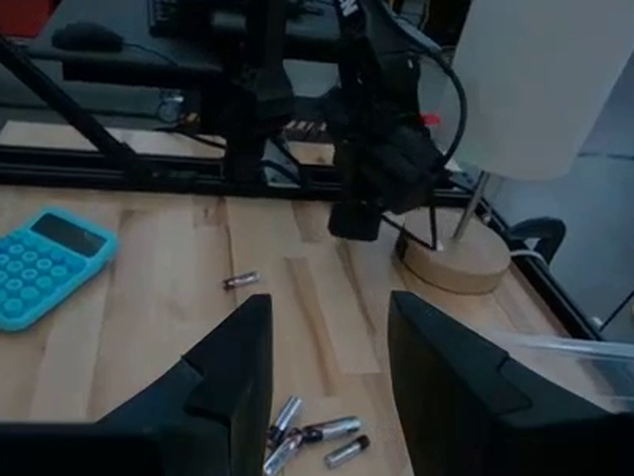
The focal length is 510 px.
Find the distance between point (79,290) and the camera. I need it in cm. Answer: 51.9 centimetres.
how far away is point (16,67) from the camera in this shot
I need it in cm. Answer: 56.1 centimetres.
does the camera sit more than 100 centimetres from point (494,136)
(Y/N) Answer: N.
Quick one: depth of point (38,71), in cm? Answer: 57.6 centimetres.
